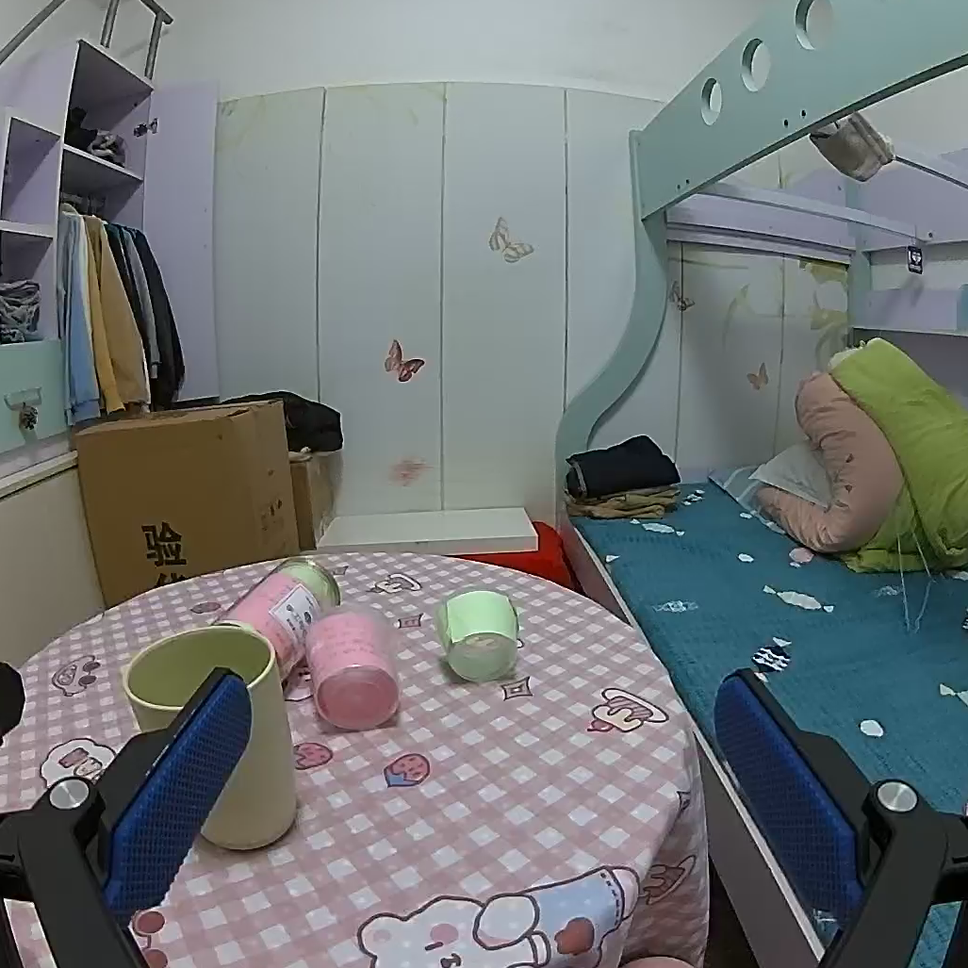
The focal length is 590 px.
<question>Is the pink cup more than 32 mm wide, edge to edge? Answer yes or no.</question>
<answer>yes</answer>
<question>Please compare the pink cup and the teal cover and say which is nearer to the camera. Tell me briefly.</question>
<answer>Going with the pink cup.</answer>
